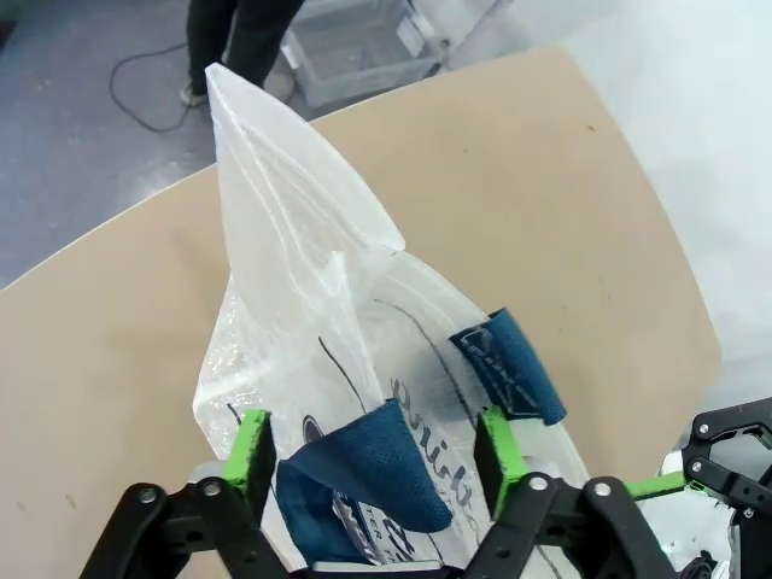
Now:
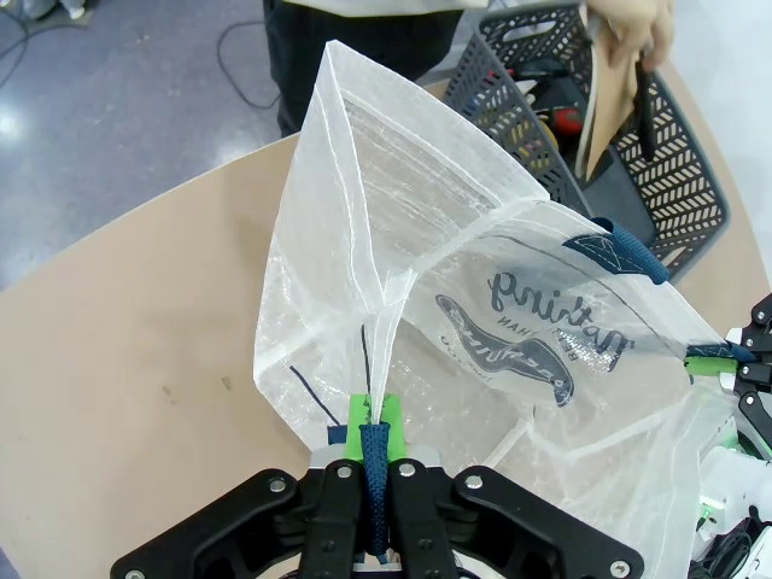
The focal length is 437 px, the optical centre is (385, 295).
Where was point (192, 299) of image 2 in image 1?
[28, 416]
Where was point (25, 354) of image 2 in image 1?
out of view
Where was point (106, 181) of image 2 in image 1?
[10, 239]
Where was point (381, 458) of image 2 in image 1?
on the gripper
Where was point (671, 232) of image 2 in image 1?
hidden
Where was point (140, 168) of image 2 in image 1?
[41, 223]
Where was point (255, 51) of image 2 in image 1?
[151, 89]
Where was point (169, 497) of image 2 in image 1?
out of view
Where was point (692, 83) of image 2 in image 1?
[613, 87]
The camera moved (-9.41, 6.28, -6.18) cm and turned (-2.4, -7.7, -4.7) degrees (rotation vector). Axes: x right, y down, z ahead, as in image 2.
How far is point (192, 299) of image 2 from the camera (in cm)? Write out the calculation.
Same point in image 1: (28, 416)
Lens distortion: too large to triangulate
Depth by eye ≈ 37.7 cm
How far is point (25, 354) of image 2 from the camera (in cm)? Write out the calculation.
Same point in image 1: out of view, so can't triangulate
Depth by eye ≈ 33.1 cm
